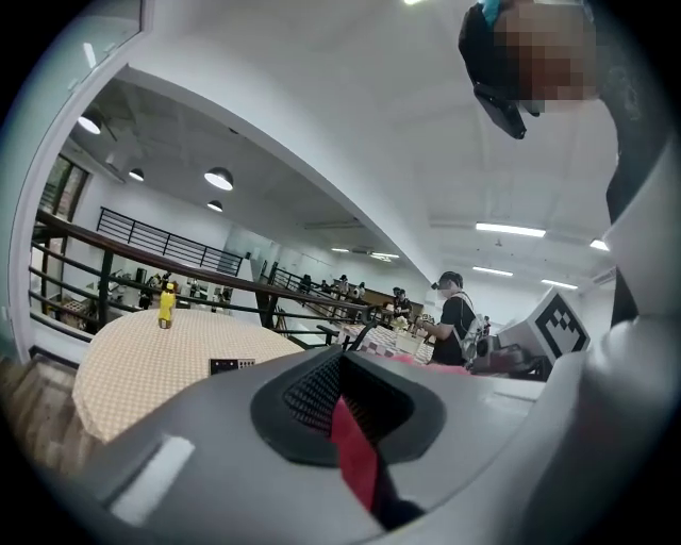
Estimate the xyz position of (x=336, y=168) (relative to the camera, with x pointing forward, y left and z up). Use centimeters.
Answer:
(189.3, 7.3, 131.3)

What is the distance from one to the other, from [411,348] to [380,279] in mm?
6552

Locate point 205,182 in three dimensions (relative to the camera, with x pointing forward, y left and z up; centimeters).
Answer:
(471.5, 538.1, 341.8)

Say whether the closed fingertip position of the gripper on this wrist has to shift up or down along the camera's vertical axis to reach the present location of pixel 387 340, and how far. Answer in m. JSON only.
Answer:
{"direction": "down", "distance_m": 0.917}

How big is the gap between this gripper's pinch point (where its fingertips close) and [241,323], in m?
1.27

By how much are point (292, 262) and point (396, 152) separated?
7636 millimetres

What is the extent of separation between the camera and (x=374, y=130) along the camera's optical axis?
2.36 meters

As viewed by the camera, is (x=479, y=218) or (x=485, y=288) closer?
(x=479, y=218)

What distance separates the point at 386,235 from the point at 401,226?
81.8 centimetres

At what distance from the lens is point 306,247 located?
9193 millimetres

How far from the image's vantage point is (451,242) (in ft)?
18.52

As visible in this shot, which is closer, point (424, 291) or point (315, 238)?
point (424, 291)

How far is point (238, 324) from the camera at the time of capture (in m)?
1.02

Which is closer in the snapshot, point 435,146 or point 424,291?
point 435,146

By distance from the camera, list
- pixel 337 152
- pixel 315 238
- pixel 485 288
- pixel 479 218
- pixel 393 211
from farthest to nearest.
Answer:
pixel 315 238 → pixel 485 288 → pixel 479 218 → pixel 393 211 → pixel 337 152

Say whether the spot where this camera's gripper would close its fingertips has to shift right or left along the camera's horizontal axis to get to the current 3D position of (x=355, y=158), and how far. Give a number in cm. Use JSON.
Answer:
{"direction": "right", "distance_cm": 20.3}

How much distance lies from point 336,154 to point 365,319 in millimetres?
2070

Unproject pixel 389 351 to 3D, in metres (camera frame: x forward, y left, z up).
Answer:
(1.592, -0.518, -0.904)

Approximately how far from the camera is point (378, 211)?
2.68 meters

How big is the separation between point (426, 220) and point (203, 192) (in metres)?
8.46

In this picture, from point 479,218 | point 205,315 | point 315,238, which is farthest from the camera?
point 315,238

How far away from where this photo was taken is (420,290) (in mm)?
7102

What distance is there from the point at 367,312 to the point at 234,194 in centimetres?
751.1

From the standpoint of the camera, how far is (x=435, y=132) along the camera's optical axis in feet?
7.04

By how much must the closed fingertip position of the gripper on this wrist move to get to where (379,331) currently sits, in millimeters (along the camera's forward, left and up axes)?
(2298, -578, -941)

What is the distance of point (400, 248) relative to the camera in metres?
3.41

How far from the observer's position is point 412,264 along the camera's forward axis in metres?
4.28
